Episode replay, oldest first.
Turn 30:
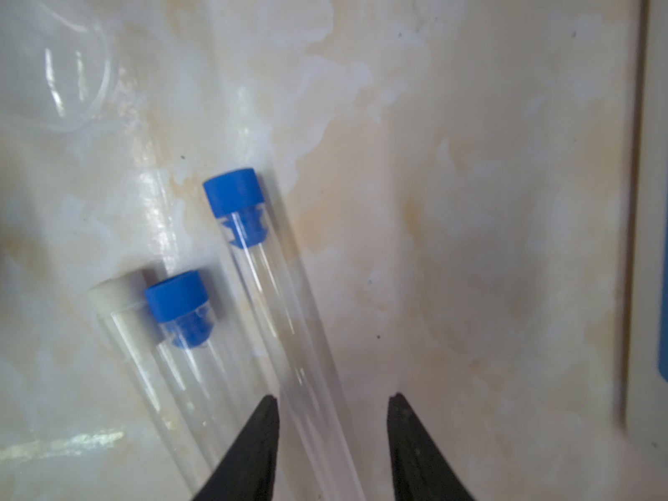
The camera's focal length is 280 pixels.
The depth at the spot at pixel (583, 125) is 10 centimeters.
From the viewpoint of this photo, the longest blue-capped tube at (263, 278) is 10 centimeters away.
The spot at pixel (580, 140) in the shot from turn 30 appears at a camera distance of 10 centimeters.
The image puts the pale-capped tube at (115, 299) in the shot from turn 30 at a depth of 9 centimeters.
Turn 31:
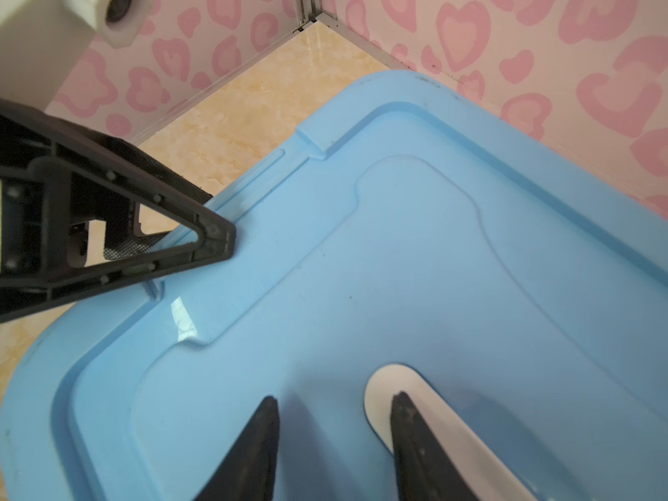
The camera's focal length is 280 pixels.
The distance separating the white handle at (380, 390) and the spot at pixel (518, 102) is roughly 38 centimeters.
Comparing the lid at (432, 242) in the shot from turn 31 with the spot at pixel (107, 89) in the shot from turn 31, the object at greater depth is the spot at pixel (107, 89) in the shot from turn 31.
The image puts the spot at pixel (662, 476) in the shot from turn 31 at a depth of 8 centimeters.
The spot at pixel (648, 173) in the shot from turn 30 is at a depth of 10 centimeters.
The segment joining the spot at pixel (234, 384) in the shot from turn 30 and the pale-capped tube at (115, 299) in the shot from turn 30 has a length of 5 centimeters.
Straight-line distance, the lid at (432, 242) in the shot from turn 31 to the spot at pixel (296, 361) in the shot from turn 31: 7 centimeters.
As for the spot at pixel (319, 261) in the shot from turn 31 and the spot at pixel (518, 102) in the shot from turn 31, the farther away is the spot at pixel (518, 102) in the shot from turn 31.
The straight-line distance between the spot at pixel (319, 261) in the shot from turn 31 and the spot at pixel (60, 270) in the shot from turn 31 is 9 centimeters.
